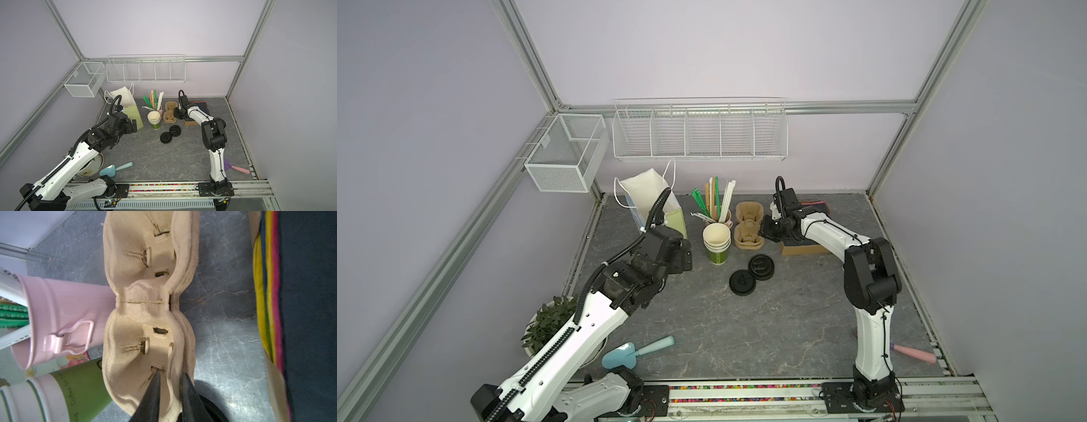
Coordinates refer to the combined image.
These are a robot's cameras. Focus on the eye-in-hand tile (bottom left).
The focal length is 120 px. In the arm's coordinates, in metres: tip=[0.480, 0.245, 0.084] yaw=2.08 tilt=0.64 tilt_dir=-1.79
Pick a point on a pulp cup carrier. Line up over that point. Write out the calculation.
Pulp cup carrier: pixel (139, 302)
Where the gripper would land: (195, 351)
Gap right in the picture ≈ -0.036 m
Gap up in the picture ≈ 0.059 m
Picture right, in the arm's axes = (cos(yaw), sin(yaw)) = (cos(2.08), sin(2.08)) = (-0.487, 0.873)
Picture up, in the arm's axes = (-sin(yaw), cos(yaw)) = (-0.873, -0.487)
Move = gap right · picture right + gap up · picture up = -0.036 · (-0.487, 0.873) + 0.059 · (-0.873, -0.487) = (-0.034, -0.060) m
Target = tip + move = (0.480, 0.245) + (-0.034, -0.060) = (0.446, 0.185) m
Length of the move = √((-0.034)² + (-0.060)²) = 0.069 m
Lined up to begin with (within 0.02 m)? 0.069 ≥ 0.02, so no
